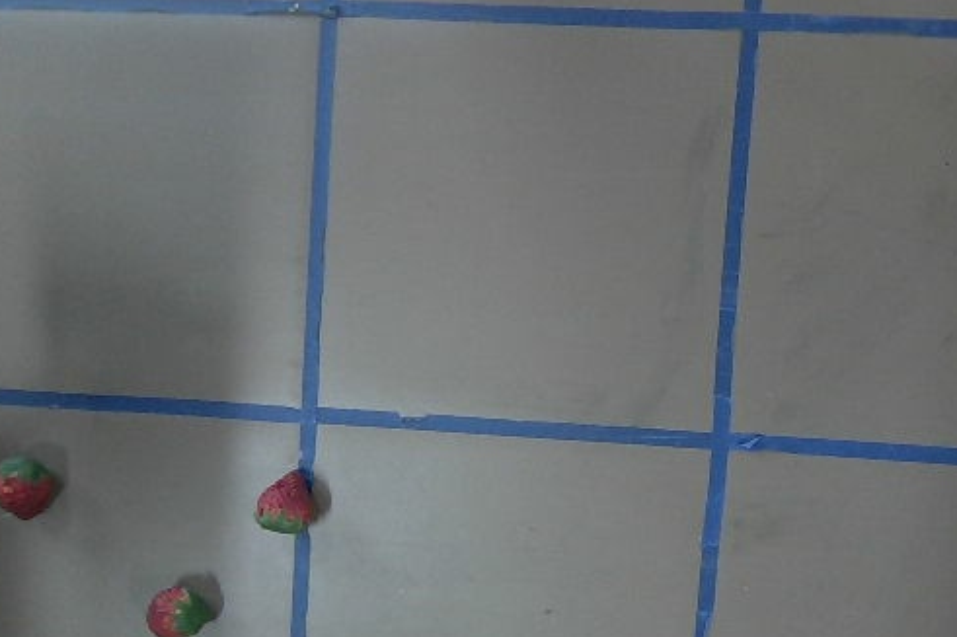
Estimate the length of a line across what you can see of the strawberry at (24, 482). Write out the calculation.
Physical size ≈ 3.3 cm
Opposite edges: (7, 511), (38, 461)
Apparent size = √((38 − 7)² + (511 − 461)²) = 59 px
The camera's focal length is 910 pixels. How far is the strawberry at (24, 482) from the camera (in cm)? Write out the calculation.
Distance from the camera = focal length × physical size / apparent size = 910 × 3.3 / 59 = 50.9 cm
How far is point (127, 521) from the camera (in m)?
0.548
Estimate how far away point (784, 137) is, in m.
0.508
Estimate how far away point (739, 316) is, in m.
0.517
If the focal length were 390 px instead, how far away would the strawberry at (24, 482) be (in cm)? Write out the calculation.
Distance from the camera = focal length × physical size / apparent size = 390 × 3.3 / 59 = 21.8 cm
